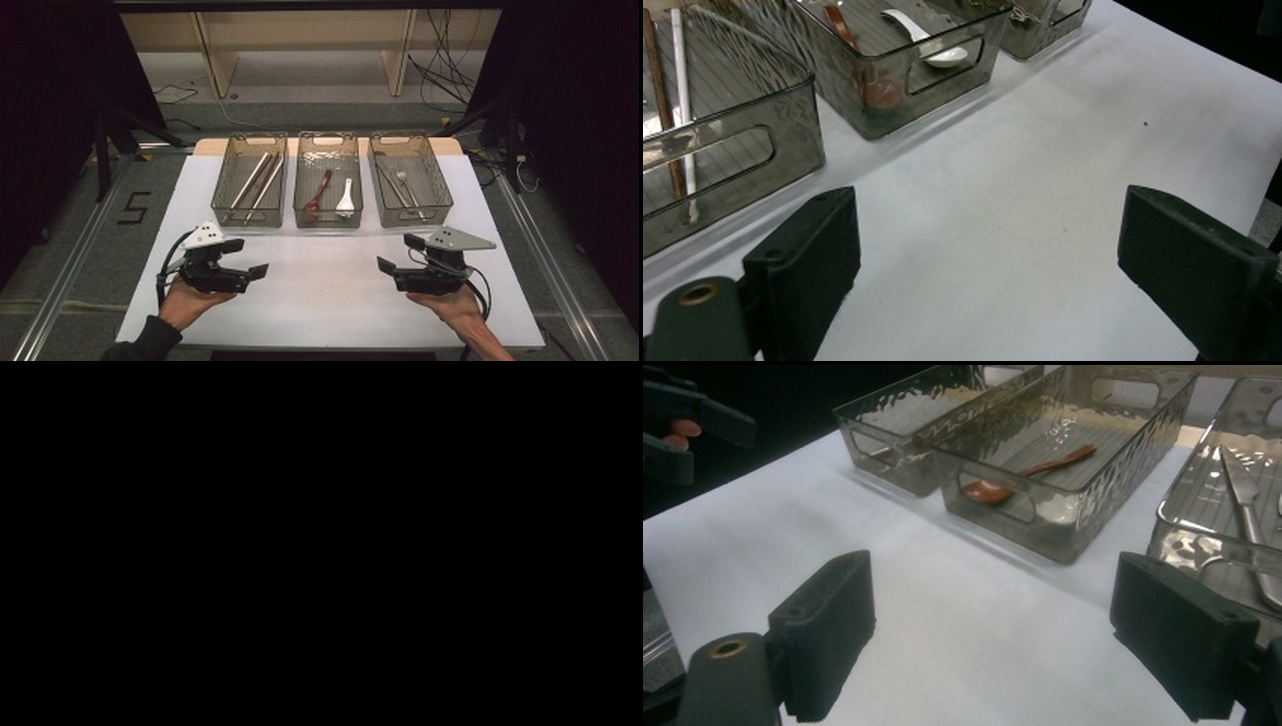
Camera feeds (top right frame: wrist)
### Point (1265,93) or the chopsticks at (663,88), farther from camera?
Point (1265,93) lies farther out.

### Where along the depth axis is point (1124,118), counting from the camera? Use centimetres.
35.3 cm.

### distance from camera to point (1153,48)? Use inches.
About 18.2 in from the camera.

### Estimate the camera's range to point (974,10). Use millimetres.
322 mm, roughly.

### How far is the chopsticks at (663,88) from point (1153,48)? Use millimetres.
Somewhere around 536 mm.

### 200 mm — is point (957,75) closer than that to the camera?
no

